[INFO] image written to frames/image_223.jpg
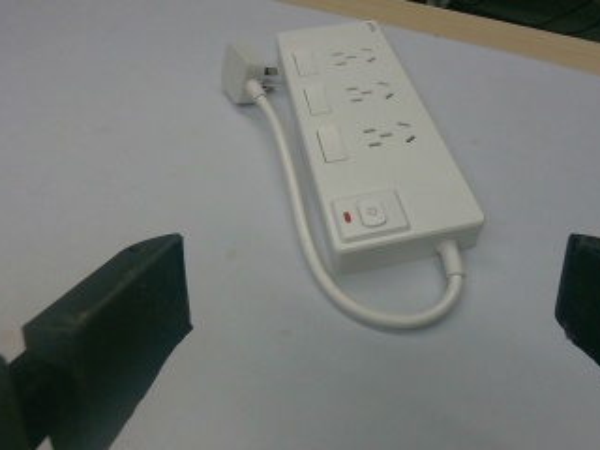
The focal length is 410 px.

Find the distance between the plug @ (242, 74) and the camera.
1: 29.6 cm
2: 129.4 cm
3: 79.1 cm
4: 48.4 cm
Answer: 1
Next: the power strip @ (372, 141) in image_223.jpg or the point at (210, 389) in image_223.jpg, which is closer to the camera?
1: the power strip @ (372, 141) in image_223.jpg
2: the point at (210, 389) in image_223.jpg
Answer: 2
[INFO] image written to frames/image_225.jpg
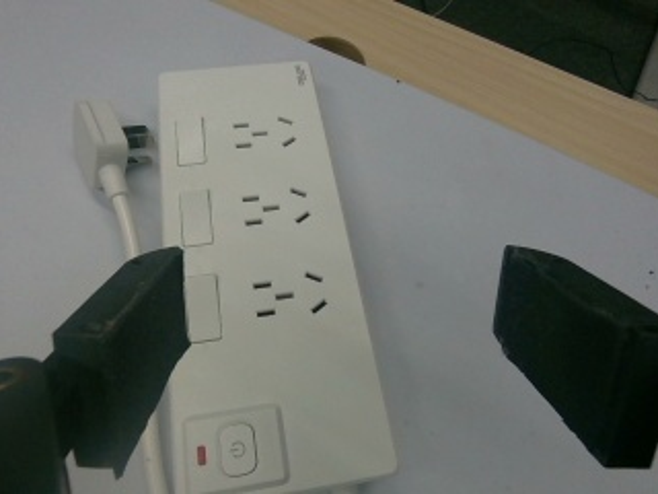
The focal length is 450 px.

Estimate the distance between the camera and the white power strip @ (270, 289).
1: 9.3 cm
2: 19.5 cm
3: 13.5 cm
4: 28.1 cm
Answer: 2
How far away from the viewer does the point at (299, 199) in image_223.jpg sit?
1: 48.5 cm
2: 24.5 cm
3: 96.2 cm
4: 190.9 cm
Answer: 2
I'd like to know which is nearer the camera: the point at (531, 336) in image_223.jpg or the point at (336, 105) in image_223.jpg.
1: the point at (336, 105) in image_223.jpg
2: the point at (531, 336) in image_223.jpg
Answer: 2
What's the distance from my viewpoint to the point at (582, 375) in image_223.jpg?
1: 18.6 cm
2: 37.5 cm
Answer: 1
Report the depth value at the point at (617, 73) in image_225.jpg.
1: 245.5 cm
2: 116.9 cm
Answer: 2
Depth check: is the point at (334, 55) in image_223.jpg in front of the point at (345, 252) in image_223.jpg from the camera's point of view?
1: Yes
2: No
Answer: 2
